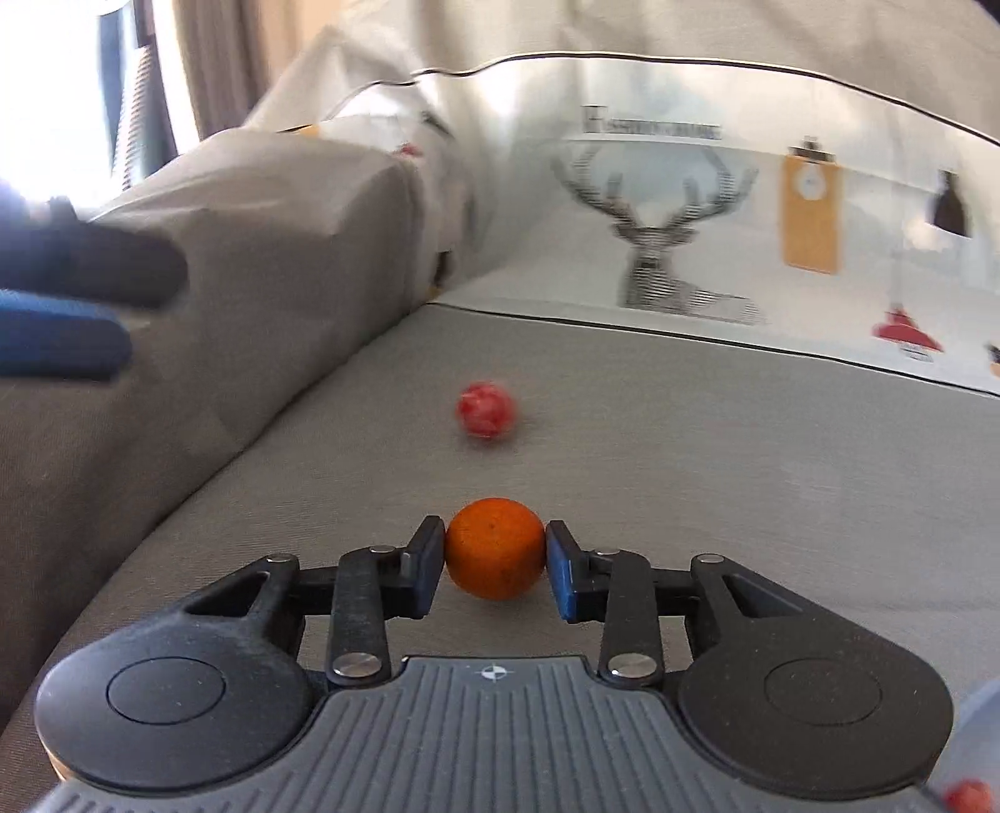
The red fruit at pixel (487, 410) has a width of 2.9 cm.
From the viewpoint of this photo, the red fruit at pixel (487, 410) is 24.2 cm away.
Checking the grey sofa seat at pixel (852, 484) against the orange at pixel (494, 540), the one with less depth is the orange.
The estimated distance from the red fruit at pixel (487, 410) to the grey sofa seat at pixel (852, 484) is 20.5 cm.
